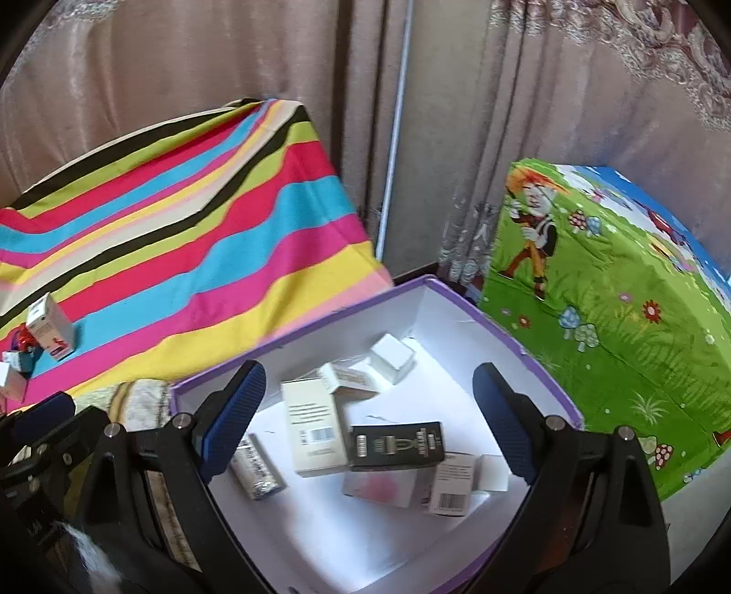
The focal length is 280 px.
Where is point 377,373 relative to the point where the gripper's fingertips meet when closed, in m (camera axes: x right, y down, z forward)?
(0.008, 0.074, 0.209)

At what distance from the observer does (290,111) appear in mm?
383

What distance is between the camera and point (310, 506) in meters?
0.214

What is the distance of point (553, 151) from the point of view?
601 millimetres

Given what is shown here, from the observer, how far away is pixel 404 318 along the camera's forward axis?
339 millimetres

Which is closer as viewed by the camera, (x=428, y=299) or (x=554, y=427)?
(x=554, y=427)

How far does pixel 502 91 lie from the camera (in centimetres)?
61.2

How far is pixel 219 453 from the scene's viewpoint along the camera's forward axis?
0.210 feet

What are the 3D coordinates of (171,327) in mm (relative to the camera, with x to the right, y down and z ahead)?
(-198, 43, 227)

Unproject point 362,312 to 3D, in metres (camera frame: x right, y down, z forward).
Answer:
(-0.008, 0.029, 0.283)

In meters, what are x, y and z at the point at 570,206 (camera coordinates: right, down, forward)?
(0.325, -0.125, 0.360)

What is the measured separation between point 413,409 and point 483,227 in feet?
2.578

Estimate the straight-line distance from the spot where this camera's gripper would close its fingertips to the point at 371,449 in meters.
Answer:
0.127

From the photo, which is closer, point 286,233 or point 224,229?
point 286,233

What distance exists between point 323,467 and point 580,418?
0.242m

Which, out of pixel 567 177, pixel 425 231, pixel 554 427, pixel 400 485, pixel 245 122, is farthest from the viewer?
pixel 425 231

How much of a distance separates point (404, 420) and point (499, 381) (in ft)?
0.800

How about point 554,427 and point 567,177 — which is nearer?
point 554,427

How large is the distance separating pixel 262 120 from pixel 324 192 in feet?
0.942

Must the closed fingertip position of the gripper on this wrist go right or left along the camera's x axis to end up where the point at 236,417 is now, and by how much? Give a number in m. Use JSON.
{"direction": "left", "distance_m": 0.046}

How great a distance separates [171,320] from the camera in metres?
0.237

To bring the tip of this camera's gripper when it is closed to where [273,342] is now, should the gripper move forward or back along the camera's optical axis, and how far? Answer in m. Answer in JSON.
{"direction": "forward", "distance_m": 0.103}

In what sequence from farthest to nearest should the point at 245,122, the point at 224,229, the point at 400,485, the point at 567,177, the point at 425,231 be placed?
the point at 425,231
the point at 245,122
the point at 567,177
the point at 224,229
the point at 400,485

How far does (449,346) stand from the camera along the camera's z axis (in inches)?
12.92

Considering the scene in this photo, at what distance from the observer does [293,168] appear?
1.077 feet

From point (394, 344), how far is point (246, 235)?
22.1cm

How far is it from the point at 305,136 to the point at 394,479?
434 mm
